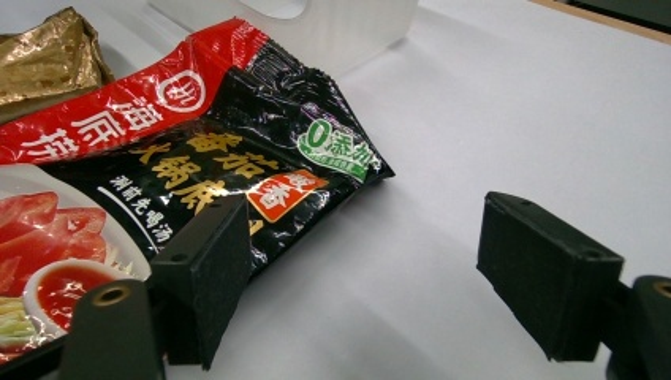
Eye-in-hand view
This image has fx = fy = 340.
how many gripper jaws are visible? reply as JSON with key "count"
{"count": 2}

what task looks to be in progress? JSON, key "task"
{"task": "picking up or handling a food packet on a table"}

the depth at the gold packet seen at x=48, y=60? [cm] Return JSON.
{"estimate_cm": 19.9}

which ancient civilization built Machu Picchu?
The Inca built Machu Picchu.

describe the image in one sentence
A close-up wrist view of black gripper jaws open over a white surface, with food packaging on the left and a pale translucent plastic container behind it.

